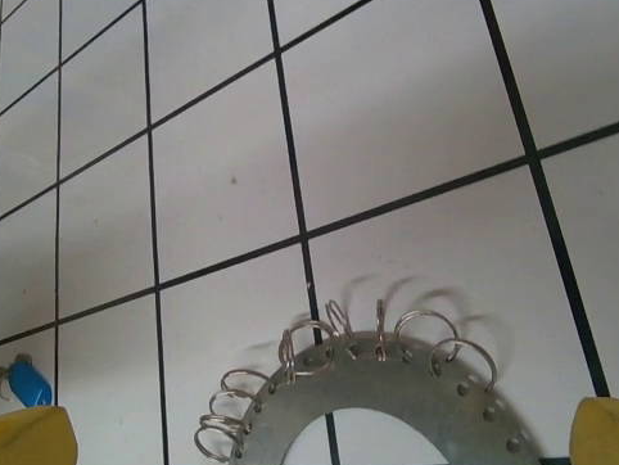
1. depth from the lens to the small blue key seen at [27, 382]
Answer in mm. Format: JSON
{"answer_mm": 330}
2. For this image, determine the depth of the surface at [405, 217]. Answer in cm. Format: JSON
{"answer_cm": 20.3}
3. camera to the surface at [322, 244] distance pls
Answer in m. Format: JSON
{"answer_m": 0.223}
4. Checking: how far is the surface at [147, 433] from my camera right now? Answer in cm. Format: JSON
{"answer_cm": 26.2}
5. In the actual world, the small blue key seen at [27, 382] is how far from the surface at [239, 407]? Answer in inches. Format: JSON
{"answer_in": 7.2}
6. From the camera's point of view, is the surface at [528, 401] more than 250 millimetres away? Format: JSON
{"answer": false}
